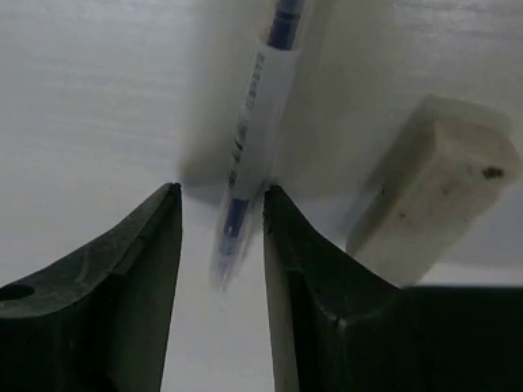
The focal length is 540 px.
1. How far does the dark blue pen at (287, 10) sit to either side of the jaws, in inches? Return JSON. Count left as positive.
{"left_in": -0.6}
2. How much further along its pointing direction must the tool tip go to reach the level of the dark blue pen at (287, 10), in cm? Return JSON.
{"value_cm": 0.7}
